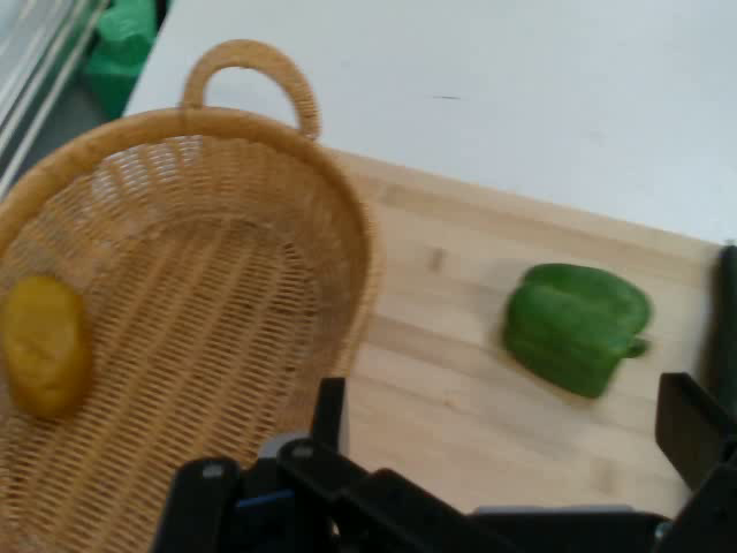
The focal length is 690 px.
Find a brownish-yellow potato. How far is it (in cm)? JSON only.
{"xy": [44, 339], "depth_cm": 42.8}
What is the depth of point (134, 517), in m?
0.42
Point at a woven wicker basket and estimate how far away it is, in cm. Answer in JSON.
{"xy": [213, 239], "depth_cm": 52.6}
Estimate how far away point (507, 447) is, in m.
0.44
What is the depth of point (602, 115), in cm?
59.3
